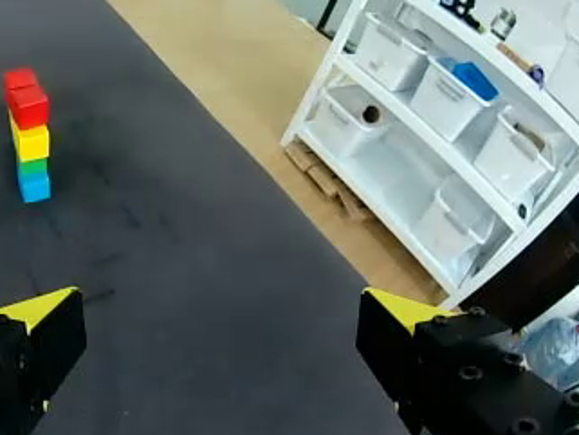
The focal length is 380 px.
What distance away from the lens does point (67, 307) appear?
0.305 feet

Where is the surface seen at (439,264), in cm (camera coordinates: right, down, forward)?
(65.1, 21.7, 156.6)

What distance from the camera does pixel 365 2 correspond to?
53.43 inches

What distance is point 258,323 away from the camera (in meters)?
0.385

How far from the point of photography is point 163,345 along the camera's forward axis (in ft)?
1.064

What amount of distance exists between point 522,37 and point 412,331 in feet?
5.953

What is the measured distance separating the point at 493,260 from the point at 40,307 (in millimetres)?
1581

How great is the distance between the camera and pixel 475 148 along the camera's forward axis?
56.08 inches

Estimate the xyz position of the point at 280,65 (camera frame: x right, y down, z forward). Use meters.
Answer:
(-0.046, -1.027, 2.458)

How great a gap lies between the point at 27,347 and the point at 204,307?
30.9 centimetres

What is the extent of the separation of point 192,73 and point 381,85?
108.9 cm

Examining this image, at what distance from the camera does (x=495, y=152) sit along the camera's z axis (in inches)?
49.69

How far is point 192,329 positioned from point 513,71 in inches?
50.75

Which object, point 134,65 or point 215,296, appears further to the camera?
point 134,65

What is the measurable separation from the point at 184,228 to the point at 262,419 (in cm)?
22.5

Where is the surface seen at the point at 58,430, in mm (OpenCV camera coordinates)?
(-172, 180, 229)

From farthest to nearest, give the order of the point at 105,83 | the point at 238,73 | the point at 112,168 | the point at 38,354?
the point at 238,73 → the point at 105,83 → the point at 112,168 → the point at 38,354

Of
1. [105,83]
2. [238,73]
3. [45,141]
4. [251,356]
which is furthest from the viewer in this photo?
[238,73]

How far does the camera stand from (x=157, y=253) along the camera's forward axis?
382mm

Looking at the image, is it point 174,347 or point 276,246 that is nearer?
point 174,347

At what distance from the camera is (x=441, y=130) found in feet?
4.490

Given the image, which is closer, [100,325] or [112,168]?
[100,325]

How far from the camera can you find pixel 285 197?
0.528 m
